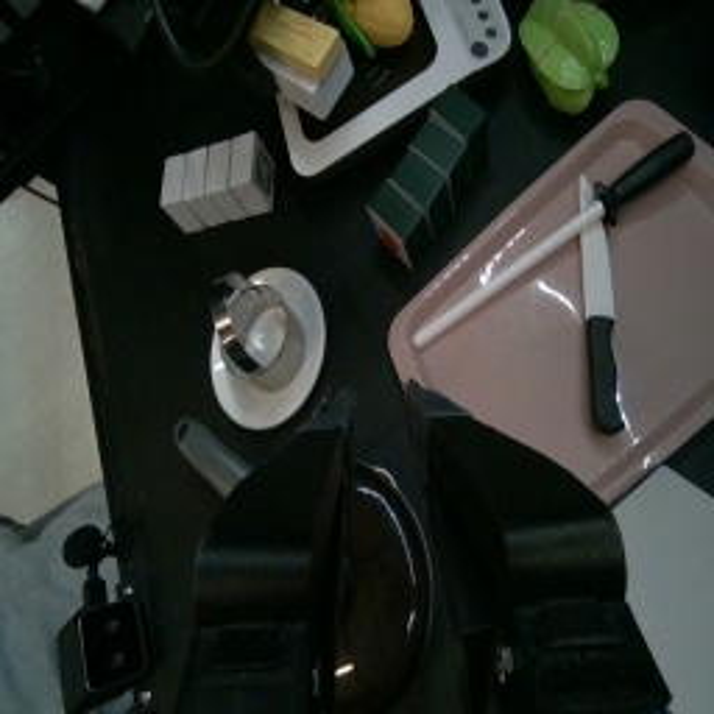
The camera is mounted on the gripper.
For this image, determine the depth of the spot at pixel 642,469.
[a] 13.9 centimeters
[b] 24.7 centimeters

b

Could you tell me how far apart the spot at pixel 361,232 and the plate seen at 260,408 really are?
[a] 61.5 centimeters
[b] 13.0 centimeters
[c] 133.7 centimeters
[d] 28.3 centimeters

b

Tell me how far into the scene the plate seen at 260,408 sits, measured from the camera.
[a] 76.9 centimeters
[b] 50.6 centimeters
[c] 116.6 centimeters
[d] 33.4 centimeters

d

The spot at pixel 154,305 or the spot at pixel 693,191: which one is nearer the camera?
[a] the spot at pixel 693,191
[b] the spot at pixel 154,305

a

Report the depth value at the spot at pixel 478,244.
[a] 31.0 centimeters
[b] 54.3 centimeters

a

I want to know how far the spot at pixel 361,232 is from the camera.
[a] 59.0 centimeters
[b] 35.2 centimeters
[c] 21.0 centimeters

b

